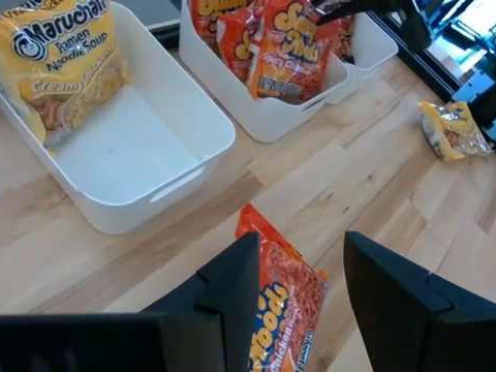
<question>Which way would a fan aimed from the orange-red packet at 289,61 at the yellow packet at 41,45 push the air, right or left as seen by the camera?
a: right
b: left</question>
<answer>b</answer>
<question>If a left-to-right scan line sweeps across the photo, does it pass the gripper after or before the yellow packet at 41,45?
a: after
b: before</question>
<answer>a</answer>
